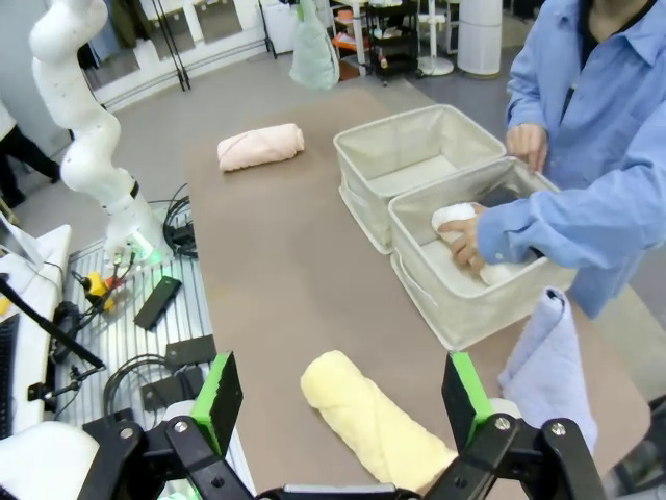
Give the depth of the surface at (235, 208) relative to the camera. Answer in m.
Maybe 0.838 m.
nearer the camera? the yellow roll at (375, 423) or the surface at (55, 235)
The yellow roll at (375, 423), by the look of it.
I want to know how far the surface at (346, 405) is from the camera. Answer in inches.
The camera is 17.7 in from the surface at (346, 405).
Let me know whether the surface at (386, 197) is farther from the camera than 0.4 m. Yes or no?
yes
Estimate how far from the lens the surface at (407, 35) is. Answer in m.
The camera is 2.735 m from the surface at (407, 35).
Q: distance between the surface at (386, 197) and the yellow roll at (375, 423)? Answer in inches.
Best guess: 13.3 in.
